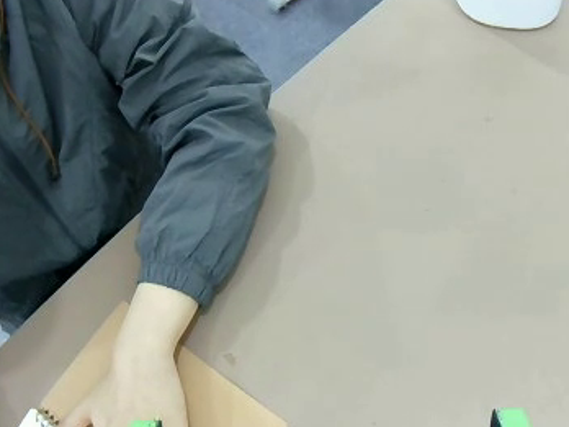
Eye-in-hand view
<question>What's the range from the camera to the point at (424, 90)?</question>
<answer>61.8cm</answer>
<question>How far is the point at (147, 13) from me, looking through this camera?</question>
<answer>53.0cm</answer>
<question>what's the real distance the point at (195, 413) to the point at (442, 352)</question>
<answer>22.2cm</answer>
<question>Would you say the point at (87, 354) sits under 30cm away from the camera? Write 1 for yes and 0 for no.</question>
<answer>0</answer>
